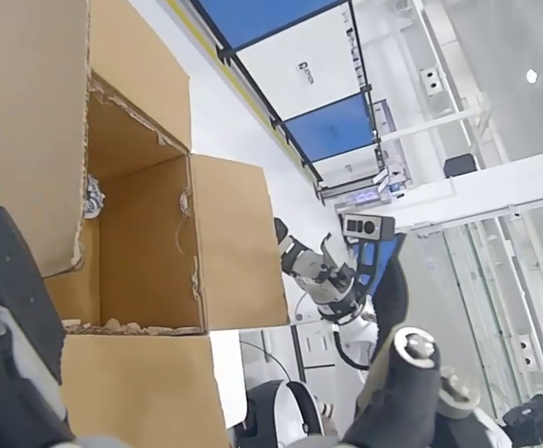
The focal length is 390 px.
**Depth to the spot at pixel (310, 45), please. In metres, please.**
3.42m

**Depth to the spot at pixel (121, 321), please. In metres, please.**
0.46m

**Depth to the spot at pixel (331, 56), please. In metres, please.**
3.61m

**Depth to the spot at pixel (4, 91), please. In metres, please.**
0.16m

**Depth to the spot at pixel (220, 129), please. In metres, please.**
2.91m

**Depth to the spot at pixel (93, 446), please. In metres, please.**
0.06m

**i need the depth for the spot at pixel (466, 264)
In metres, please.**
6.70m

